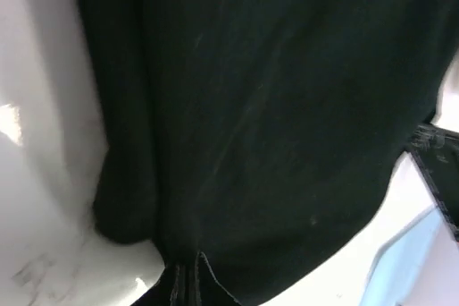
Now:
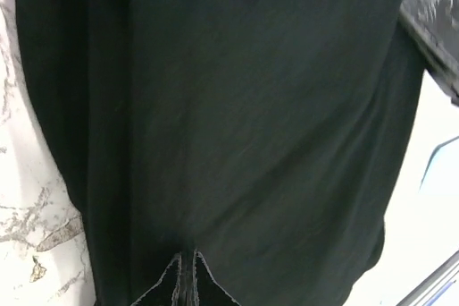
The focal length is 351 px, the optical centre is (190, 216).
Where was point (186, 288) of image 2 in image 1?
on the gripper
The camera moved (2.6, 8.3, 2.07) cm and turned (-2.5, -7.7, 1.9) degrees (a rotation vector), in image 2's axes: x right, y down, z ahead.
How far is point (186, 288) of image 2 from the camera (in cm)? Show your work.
Same point in image 1: it moves with the camera, so can't triangulate
Depth ≈ 10.9 cm
